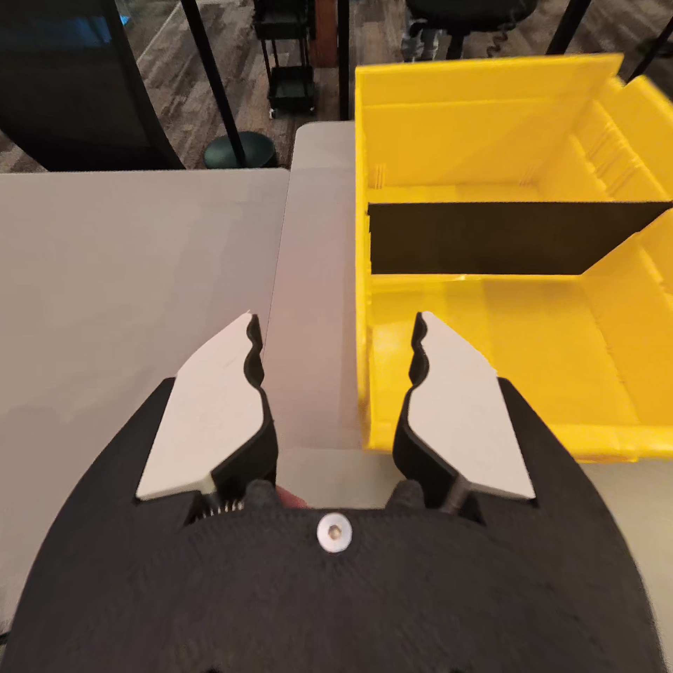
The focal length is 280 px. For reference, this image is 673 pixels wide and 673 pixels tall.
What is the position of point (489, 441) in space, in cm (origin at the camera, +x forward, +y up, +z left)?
(6.8, -2.5, -3.7)

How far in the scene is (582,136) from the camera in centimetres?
25.0

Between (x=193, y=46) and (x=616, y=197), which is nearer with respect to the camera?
(x=616, y=197)

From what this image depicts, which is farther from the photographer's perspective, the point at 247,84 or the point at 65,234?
the point at 247,84

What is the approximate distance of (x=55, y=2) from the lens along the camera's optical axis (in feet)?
1.485

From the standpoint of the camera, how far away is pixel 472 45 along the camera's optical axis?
208.3 centimetres

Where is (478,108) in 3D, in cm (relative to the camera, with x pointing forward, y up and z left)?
(25.4, 20.5, -12.8)

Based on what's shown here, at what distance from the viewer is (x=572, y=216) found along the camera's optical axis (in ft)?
0.623

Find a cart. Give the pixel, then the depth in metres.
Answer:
(291, 72), 1.741 metres

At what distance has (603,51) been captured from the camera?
1.982 metres

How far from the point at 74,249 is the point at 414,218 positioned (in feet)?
1.441

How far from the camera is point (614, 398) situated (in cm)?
20.2

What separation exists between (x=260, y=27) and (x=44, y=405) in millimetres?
1913

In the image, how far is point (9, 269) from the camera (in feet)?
1.172

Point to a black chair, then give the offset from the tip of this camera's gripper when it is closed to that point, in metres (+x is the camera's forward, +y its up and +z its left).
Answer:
[72,90], offset (0.399, 0.460, 0.506)

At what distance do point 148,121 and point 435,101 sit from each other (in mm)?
580

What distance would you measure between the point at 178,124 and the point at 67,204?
6.008ft

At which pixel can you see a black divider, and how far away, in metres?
(510, 236), 0.208 metres

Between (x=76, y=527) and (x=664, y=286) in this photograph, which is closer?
(x=76, y=527)

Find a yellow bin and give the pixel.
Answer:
[364, 255]

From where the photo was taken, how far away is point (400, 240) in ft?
0.704

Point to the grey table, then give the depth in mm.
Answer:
(145,291), 341 mm
